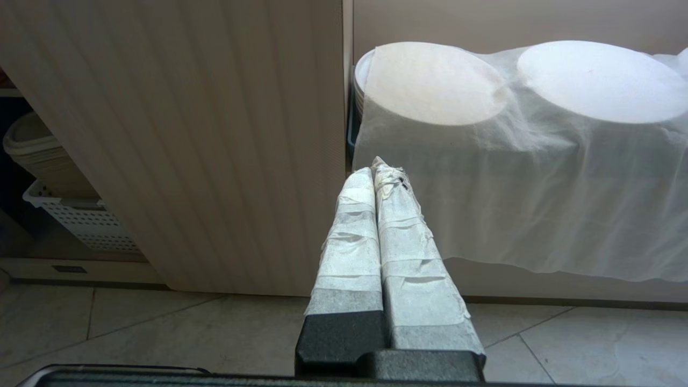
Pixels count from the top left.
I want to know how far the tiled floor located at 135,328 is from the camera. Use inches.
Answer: Looks like 29.7 in.
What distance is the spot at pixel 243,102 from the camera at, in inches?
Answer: 16.1 in or so.
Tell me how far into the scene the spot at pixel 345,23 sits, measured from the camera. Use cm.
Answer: Depth: 38.5 cm.
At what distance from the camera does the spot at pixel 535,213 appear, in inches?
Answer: 20.5 in from the camera.
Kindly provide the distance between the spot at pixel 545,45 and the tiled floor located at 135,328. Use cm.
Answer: It comes to 100.4 cm.
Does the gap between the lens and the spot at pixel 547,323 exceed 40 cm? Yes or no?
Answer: yes
